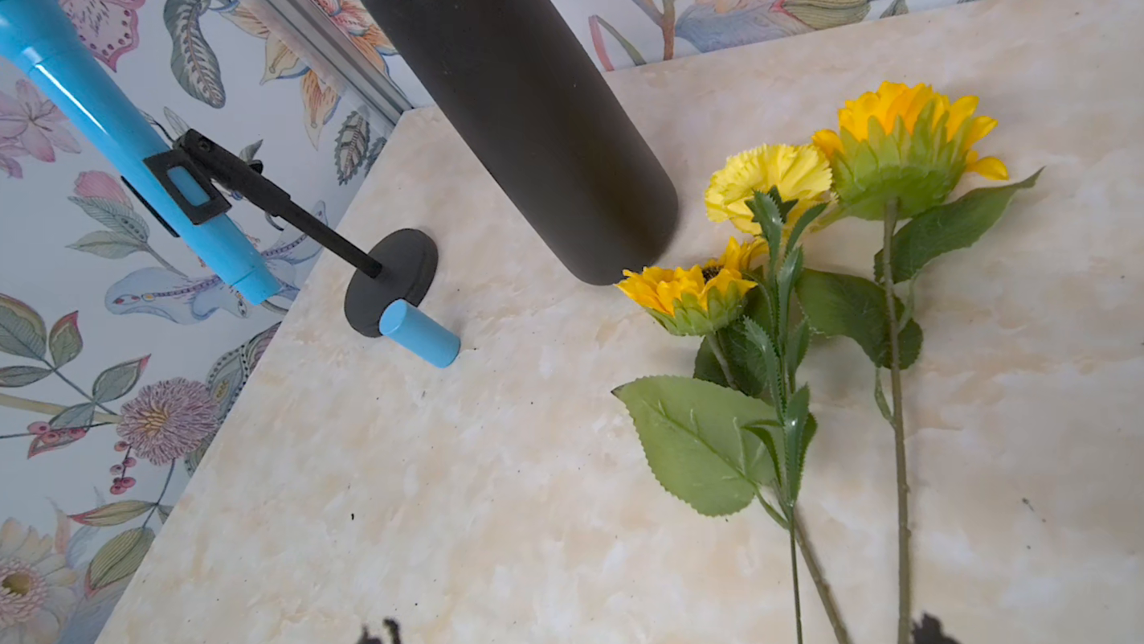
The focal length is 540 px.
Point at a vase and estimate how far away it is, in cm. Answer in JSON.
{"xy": [465, 14], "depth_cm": 24.8}
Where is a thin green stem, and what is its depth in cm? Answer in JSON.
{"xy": [888, 224], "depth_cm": 28.6}
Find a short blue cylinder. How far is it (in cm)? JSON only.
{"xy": [406, 325], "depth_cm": 41.4}
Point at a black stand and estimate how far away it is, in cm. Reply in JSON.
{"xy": [395, 272], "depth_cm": 52.4}
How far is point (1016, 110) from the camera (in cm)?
30.8
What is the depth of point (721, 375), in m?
0.319
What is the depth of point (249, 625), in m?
0.435
